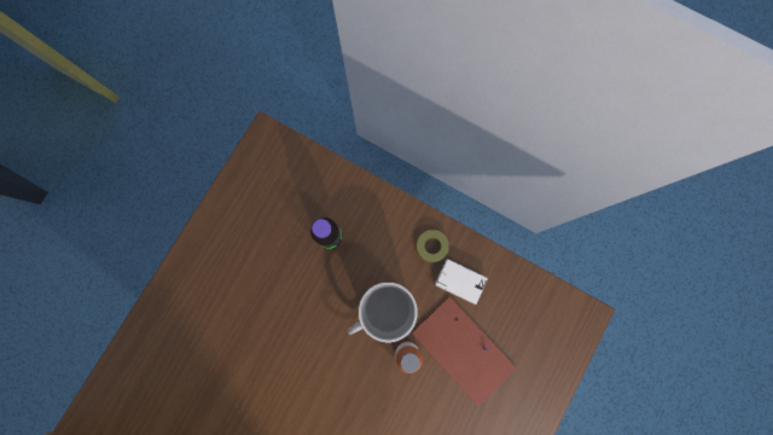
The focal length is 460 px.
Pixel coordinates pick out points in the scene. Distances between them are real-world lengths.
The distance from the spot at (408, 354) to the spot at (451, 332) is 13.8 cm.
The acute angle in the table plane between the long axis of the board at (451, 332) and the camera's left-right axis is 47 deg.
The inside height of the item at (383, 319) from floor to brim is 11.6 cm.
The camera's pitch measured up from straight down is 9 deg.
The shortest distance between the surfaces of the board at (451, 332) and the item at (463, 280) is 0.8 cm.
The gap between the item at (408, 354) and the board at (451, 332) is 0.9 cm.
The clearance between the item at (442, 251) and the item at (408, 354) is 15.3 cm.
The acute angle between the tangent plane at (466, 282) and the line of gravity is 90 deg.
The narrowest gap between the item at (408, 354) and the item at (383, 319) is 1.9 cm.
